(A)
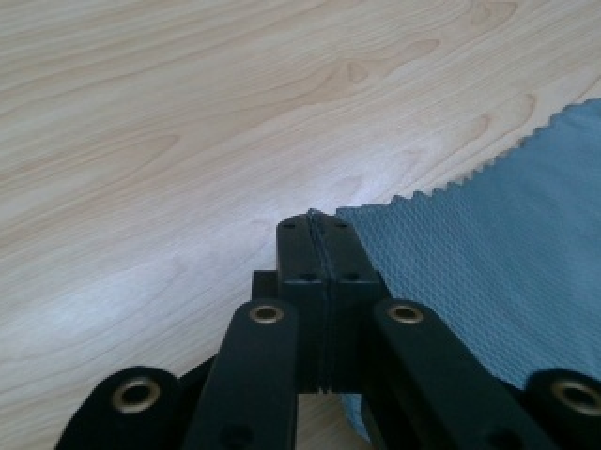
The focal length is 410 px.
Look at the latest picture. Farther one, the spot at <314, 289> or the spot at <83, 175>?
spot at <83, 175>
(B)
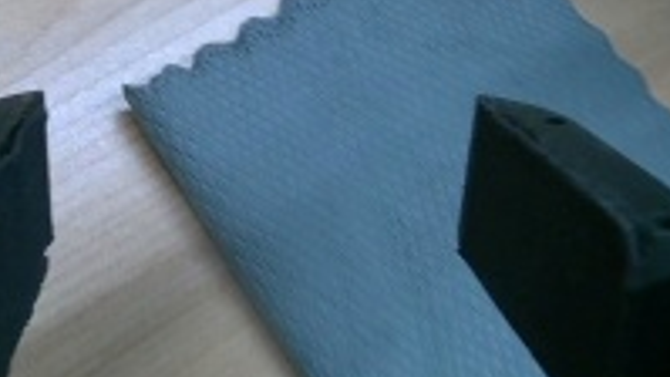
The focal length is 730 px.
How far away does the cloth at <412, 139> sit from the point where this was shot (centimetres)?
17.5
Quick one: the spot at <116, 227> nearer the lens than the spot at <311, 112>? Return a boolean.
true
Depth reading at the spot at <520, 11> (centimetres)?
20.1
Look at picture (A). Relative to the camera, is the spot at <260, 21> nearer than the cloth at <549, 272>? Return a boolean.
false
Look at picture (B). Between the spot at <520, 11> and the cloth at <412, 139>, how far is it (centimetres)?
5.3
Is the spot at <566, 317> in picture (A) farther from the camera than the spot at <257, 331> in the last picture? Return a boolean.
true
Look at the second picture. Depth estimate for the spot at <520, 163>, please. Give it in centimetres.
8.8
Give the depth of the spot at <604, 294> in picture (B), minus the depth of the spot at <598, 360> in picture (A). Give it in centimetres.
-9.7
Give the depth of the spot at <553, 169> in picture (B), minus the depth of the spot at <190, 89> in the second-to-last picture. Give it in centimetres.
-12.7
